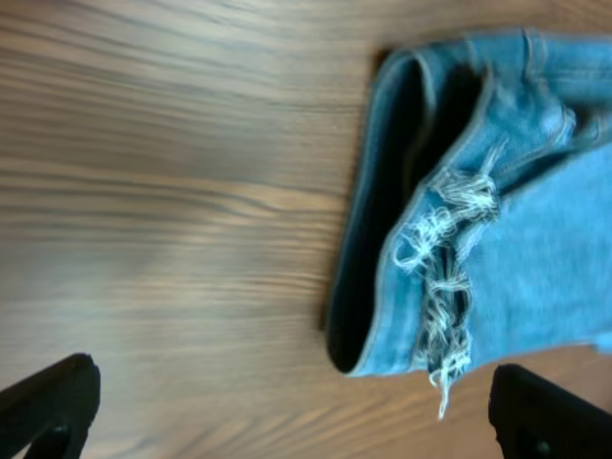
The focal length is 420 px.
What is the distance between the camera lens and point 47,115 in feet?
0.514

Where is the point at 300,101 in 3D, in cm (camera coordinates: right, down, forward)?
(-0.3, -6.0, 19.5)

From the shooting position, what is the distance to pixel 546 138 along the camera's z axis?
184mm

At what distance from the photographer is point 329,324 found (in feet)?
0.837

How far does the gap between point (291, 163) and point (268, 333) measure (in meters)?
0.104

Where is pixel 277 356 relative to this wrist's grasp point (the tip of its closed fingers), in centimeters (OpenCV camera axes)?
(-1.5, 4.5, 16.3)

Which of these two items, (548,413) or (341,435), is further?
(341,435)

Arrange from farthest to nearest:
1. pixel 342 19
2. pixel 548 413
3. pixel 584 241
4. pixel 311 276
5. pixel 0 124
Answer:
pixel 584 241, pixel 311 276, pixel 342 19, pixel 0 124, pixel 548 413

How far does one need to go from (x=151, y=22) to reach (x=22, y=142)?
0.068 metres

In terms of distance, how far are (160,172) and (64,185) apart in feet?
0.127

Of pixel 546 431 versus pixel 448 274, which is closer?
pixel 546 431

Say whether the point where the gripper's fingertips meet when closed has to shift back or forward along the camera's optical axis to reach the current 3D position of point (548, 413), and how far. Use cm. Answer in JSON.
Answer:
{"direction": "back", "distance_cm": 2.1}

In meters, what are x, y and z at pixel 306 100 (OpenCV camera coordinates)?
(0.000, -0.061, 0.196)

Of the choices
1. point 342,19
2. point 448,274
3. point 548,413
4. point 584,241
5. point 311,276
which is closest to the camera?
point 548,413

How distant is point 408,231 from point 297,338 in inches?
4.04

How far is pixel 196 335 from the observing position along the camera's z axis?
0.227m

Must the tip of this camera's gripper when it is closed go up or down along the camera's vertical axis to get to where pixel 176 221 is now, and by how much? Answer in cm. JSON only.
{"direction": "up", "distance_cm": 3.8}

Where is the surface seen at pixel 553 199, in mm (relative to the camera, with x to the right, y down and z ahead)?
(162, -19, 272)

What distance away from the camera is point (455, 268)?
21.9 centimetres

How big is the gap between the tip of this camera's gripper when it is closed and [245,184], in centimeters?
12.3

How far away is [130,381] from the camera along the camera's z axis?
222 mm

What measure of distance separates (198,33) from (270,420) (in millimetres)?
240

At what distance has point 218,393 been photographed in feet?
0.825

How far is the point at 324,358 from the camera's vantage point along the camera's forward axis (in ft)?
0.907

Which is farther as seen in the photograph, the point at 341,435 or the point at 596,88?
the point at 341,435

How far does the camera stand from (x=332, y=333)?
0.256 metres

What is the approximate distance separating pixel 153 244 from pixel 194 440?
143 millimetres
